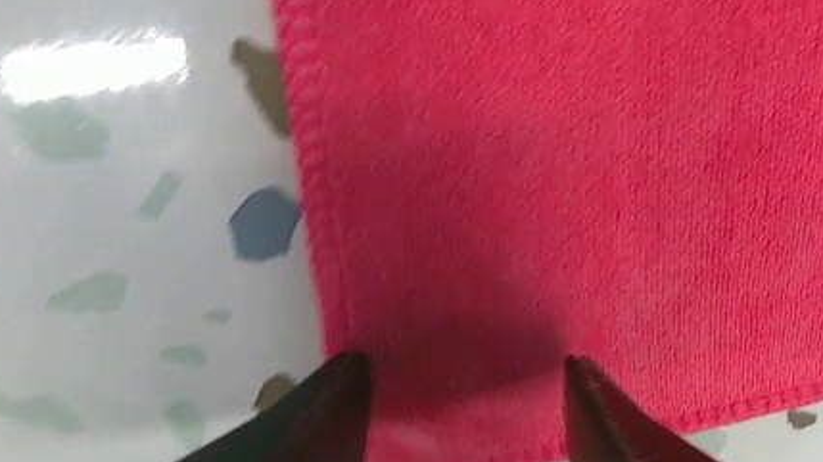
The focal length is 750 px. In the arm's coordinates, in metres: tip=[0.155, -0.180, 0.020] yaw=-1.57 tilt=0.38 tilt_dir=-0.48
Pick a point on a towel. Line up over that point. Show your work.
Towel: at (699, 83)
Where the gripper would land: (461, 355)
Error right in the picture ≈ 0.044 m
Error up in the picture ≈ 0.054 m
Picture right, in the arm's axes = (cos(yaw), sin(yaw)) = (cos(-1.57), sin(-1.57)) = (0.001, -1.000)
Picture up, in the arm's axes = (-sin(yaw), cos(yaw)) = (1.000, 0.001)
Move = error right × picture right + error up × picture up = 0.044 × (0.001, -1.000) + 0.054 × (1.000, 0.001) = (0.054, -0.044) m
Target = tip + move = (0.155, -0.180) + (0.054, -0.044) = (0.209, -0.224) m
Length of the move = √(0.054² + (-0.044)²) = 0.070 m
Lined up before moving (within 0.02 m)? 0.070 ≥ 0.02, so no
